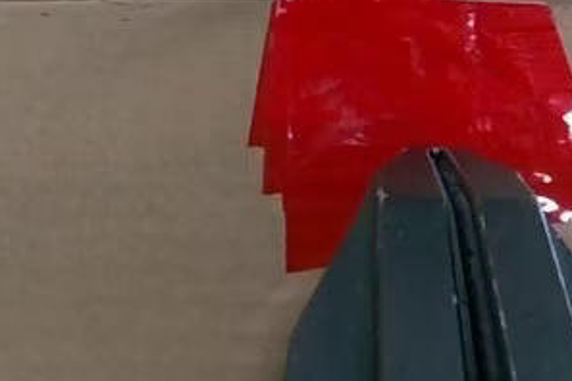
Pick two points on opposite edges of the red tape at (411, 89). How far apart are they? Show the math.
Physical size ≈ 5.1 cm
Endpoints: (250, 119), (568, 61)
Size in the image = √((568 − 250)² + (119 − 61)²) = 323 px
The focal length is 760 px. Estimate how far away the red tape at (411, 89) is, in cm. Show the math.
Depth = focal length × physical size / size in the image = 760 × 5.1 / 323 = 12.0 cm
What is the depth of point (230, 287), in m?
0.095
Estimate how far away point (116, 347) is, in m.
0.089
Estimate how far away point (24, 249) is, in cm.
9.6
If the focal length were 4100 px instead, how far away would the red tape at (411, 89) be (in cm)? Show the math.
Depth = focal length × physical size / size in the image = 4100 × 5.1 / 323 = 64.7 cm
